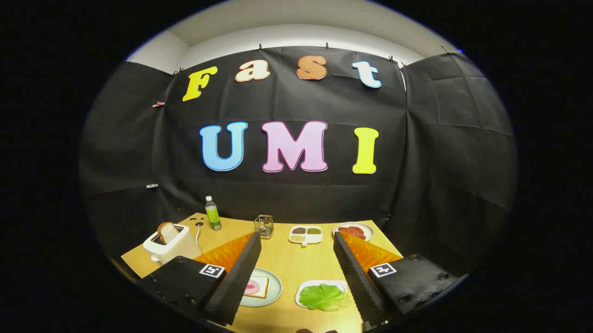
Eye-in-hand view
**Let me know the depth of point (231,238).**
The camera is 608 mm from point (231,238).

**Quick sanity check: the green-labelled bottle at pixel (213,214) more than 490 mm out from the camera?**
Yes

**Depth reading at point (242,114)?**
It's roughly 793 mm from the lens.

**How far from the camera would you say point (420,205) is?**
Roughly 737 mm.

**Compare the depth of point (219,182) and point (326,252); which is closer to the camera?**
Point (326,252) is in front.

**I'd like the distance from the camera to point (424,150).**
I'd estimate 739 mm.

